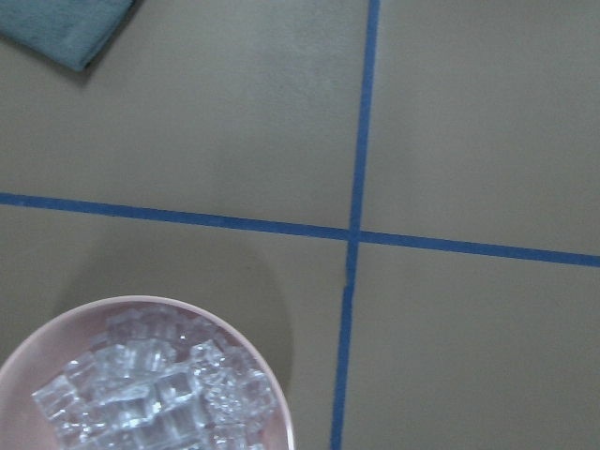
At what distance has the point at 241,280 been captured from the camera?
14.93 inches

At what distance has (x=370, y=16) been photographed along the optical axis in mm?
404

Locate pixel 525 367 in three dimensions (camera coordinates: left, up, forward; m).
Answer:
(-0.199, -0.128, 0.384)

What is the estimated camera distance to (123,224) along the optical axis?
1.244 feet

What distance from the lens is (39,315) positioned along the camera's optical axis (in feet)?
1.21

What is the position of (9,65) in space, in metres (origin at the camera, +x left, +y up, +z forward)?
(0.261, 0.142, 0.386)

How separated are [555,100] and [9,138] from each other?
49.7 centimetres

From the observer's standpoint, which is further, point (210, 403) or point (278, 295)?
point (278, 295)

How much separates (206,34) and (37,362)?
0.989ft

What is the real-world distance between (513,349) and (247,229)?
0.26 meters

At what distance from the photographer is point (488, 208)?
15.50 inches

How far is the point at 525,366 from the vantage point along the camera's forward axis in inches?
15.12

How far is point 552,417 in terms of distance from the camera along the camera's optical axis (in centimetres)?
38.1

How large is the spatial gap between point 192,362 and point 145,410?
46 millimetres

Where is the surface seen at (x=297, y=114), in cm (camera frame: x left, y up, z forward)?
(0.3, 9.9, 39.3)

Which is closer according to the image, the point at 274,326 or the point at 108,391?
the point at 108,391

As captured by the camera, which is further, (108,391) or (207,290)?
(207,290)

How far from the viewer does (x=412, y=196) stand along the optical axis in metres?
0.39

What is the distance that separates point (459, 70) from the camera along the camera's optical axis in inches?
15.86

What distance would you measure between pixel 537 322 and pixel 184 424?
310 millimetres

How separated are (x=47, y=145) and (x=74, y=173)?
35mm
